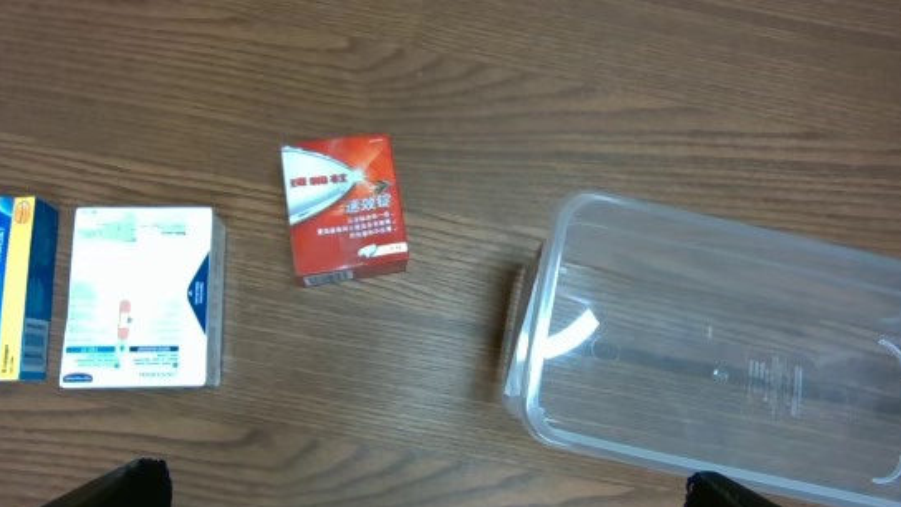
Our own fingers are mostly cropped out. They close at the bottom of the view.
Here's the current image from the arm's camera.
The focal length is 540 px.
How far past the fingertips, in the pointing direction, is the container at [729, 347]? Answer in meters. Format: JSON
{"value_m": 0.252}
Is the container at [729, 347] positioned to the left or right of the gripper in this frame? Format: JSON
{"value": "right"}
